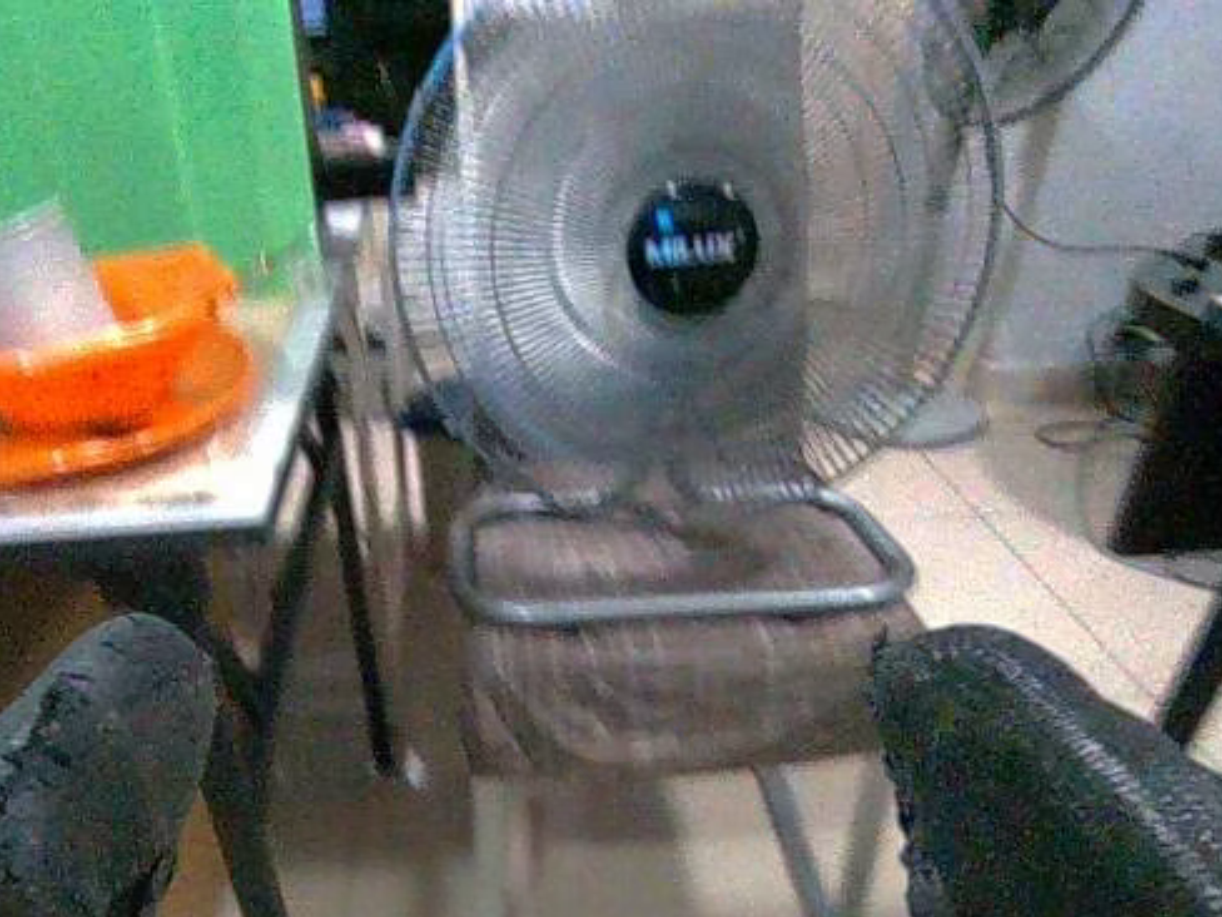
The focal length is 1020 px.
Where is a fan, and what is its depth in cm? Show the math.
Location: (702, 249)
Edge pixels: (404, 310), (975, 310)
Size in the image = 975 − 404 = 571 px
Actual size ≈ 41.3 cm
Distance from the camera = focal length × actual size ÷ size in the image = 1020 × 41.3 ÷ 571 = 73.8 cm
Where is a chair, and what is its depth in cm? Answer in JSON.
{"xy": [677, 640], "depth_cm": 76.6}
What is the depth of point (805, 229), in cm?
69.5
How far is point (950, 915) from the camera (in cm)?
8.7
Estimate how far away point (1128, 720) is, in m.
0.075
